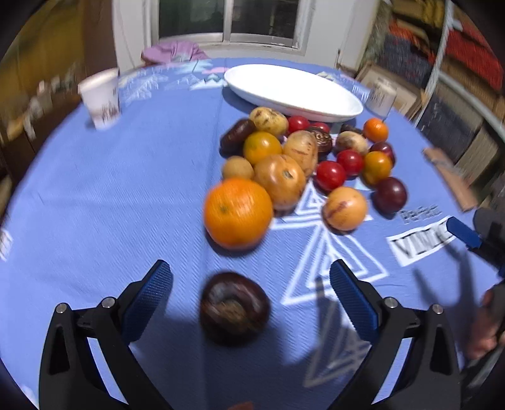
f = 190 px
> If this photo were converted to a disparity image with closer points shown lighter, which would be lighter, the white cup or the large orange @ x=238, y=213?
the large orange
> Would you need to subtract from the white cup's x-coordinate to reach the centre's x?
no
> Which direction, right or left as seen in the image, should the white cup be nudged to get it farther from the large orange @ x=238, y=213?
left
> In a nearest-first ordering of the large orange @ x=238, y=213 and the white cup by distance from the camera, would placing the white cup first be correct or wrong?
wrong
